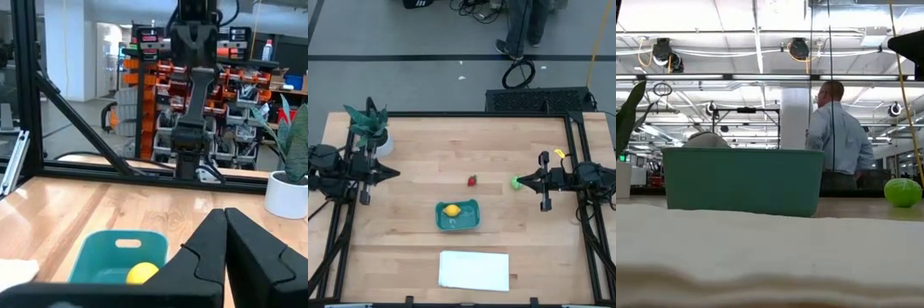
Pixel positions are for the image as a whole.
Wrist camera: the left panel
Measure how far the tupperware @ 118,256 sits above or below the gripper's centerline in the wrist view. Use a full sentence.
Seen from the wrist camera, the tupperware @ 118,256 sits off the gripper axis vertically, at 0.195 m down.
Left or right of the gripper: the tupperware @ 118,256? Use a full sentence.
Relative to the gripper, the tupperware @ 118,256 is on the left.
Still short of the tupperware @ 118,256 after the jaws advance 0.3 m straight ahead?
no
